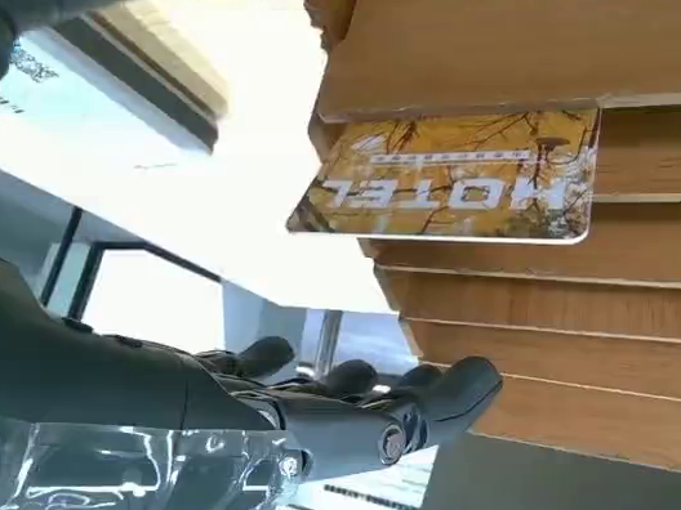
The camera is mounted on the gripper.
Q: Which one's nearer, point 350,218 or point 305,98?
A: point 350,218
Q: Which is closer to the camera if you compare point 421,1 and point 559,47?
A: point 559,47
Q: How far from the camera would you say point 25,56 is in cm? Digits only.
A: 23.0
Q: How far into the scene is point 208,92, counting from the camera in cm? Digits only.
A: 28.7
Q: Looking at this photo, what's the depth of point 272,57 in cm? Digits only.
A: 25.1
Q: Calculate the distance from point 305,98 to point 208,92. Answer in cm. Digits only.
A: 5.2
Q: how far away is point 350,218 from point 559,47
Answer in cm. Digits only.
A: 5.6
